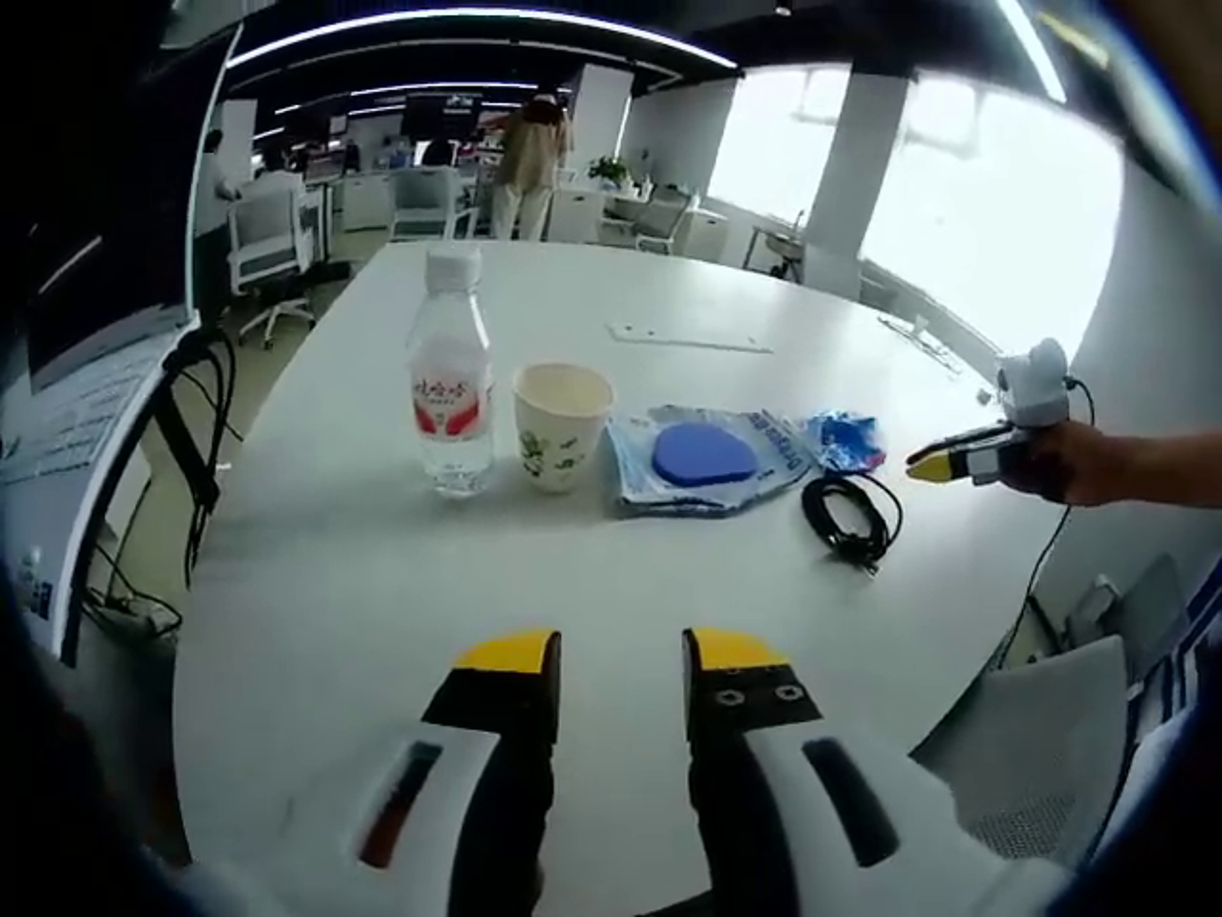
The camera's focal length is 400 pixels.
1. What's the physical length of the paper cup? I need it in millimeters. A rough figure will do.
~100 mm
2. Before the grasp: does the paper cup fit within a 30 mm grip aperture?
No
3. What's the distance from my viewpoint to the blue tissue pack? I need it in millimeters. A rough figure will do.
~441 mm
4. Camera-to-round white table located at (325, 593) range? I need it in millimeters. A rough figure will do.
~198 mm
